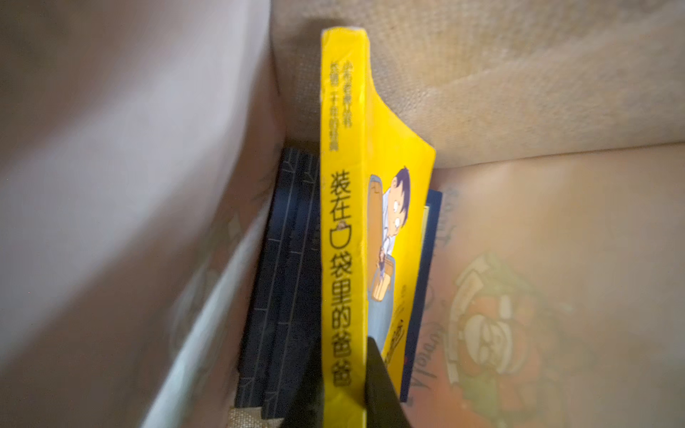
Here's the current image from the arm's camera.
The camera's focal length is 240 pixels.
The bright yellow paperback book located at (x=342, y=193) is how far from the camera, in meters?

0.065 meters

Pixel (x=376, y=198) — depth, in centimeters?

9.3 centimeters

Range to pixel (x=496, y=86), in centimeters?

10.5 centimeters

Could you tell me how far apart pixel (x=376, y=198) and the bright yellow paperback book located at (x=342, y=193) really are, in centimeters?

3.1 centimeters

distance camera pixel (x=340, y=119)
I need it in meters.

0.067 meters

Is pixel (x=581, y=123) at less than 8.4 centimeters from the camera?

no

